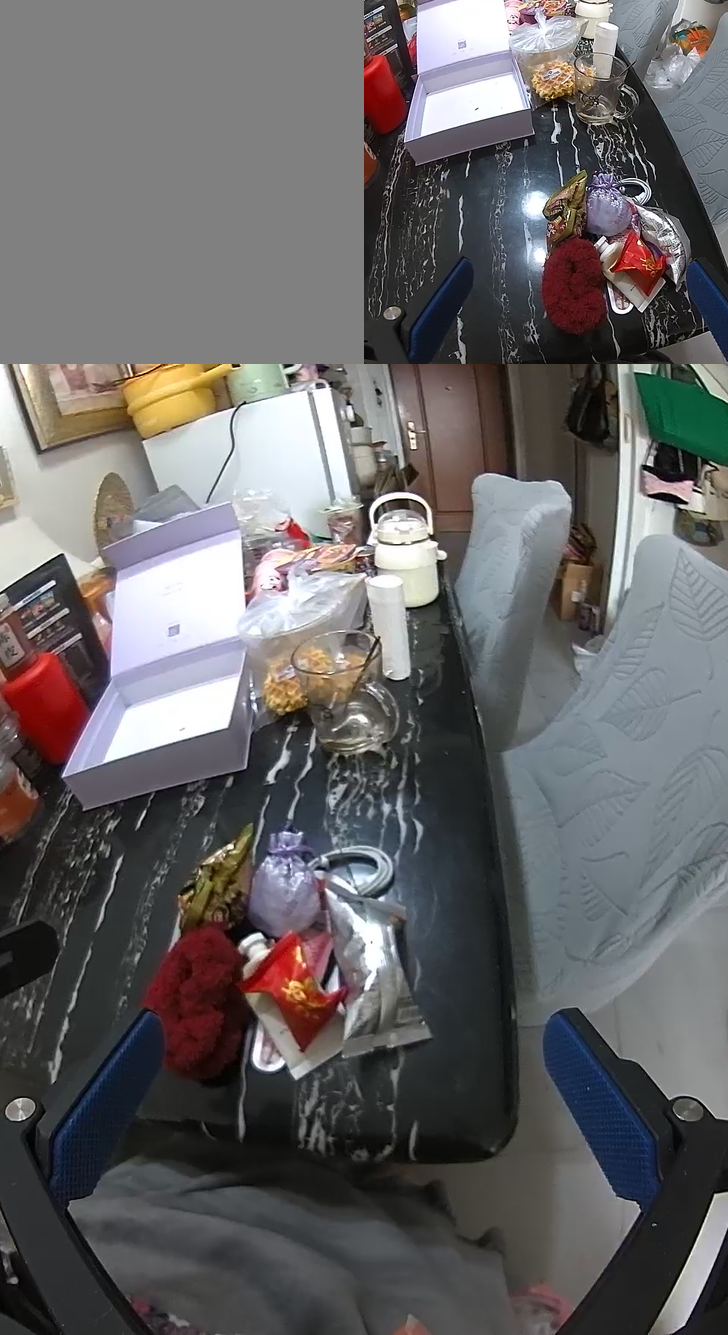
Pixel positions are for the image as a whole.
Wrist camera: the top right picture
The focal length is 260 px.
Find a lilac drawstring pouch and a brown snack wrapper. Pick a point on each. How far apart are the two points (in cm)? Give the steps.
Lilac drawstring pouch: pixel (607, 207), depth ≈ 31.5 cm
Brown snack wrapper: pixel (564, 207), depth ≈ 29.5 cm
Difference in the image plane ≈ 5.2 cm
Depth difference = 31.5 - 29.5 = 2.0 cm
Total distance = √(difference in the image plane² + depth difference²) = √(5.2² + 2.0²) = 5.6 cm
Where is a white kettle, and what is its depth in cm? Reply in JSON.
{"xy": [594, 5], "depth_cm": 57.7}
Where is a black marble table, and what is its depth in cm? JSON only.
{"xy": [477, 210], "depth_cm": 35.5}
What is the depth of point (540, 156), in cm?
41.5
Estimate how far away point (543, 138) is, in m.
0.44
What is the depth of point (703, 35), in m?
1.72
